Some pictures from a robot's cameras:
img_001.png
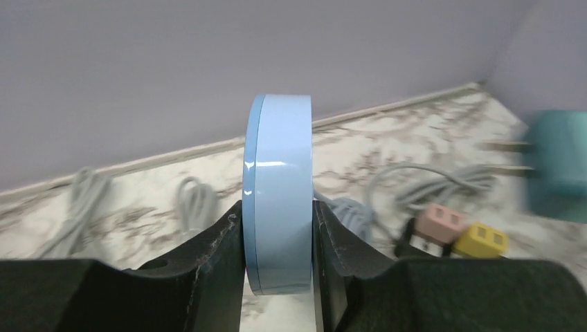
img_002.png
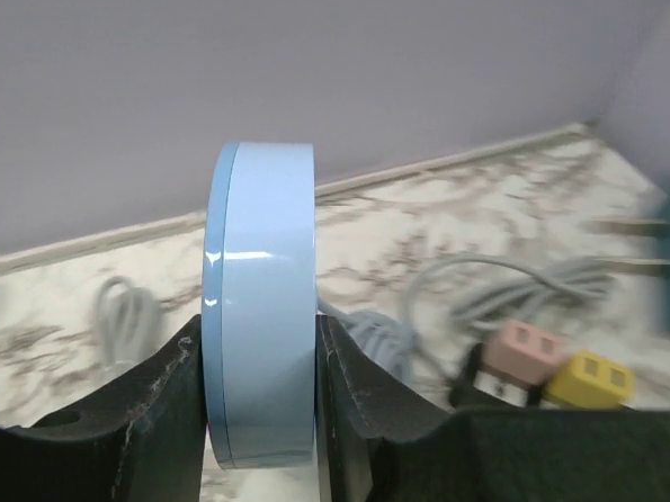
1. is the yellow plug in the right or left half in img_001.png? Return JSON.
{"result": "right"}
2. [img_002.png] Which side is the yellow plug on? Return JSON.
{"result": "right"}
